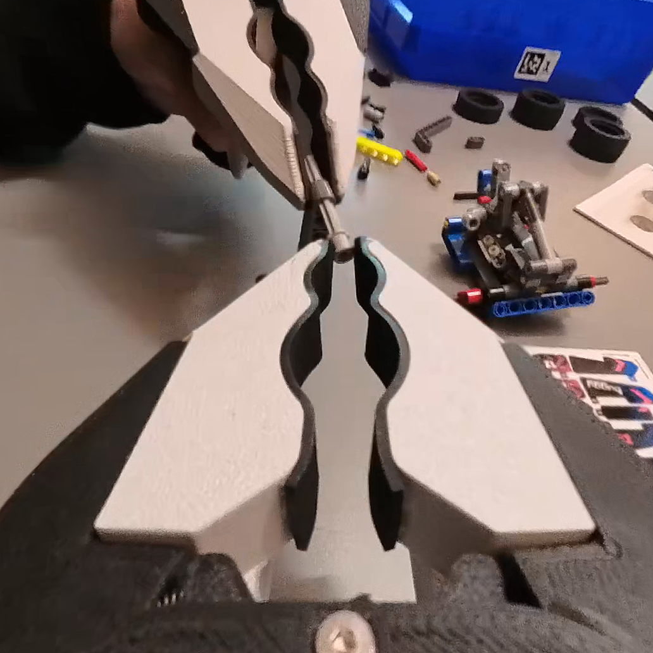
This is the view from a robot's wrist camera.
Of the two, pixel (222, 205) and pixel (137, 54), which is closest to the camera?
pixel (137, 54)

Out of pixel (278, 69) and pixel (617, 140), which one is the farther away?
pixel (617, 140)

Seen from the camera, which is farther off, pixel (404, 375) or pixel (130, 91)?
pixel (130, 91)

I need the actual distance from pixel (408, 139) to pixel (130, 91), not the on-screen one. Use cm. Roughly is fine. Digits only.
21

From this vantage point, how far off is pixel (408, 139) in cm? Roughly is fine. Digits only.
39

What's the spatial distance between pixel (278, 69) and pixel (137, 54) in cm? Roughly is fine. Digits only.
8

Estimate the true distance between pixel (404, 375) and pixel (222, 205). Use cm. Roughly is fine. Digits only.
23

